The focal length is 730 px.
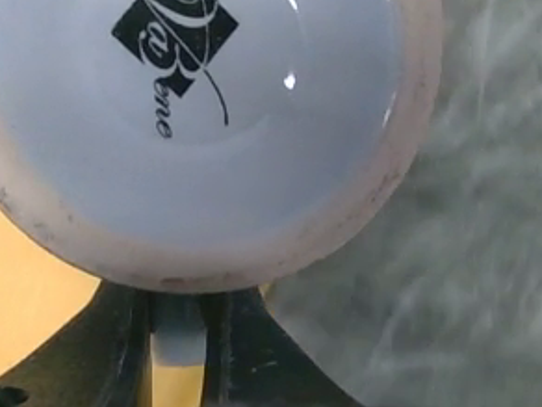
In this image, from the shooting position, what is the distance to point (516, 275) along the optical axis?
220 millimetres

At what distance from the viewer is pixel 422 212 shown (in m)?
0.214

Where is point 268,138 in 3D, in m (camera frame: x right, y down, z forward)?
(0.000, -0.008, 0.094)

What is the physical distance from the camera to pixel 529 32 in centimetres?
20.7

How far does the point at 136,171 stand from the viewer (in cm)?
9.3

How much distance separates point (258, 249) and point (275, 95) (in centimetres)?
2.0

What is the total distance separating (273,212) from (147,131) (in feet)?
0.064

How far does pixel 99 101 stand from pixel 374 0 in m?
0.037

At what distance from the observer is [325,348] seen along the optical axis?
219 millimetres

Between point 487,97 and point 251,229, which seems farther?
point 487,97

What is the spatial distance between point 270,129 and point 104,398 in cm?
3.9

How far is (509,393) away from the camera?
22.8 centimetres

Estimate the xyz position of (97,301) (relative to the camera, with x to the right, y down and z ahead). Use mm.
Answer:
(-26, 15, 110)

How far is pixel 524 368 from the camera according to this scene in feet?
0.743

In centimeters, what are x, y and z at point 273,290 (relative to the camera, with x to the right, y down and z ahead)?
(0.1, 2.5, 21.4)

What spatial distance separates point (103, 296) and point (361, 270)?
11.6 cm

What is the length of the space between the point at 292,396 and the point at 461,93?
0.490 ft

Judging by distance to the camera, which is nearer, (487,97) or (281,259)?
(281,259)

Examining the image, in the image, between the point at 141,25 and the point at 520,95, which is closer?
the point at 141,25

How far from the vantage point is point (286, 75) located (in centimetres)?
9.3

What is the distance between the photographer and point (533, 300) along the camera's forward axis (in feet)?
0.730
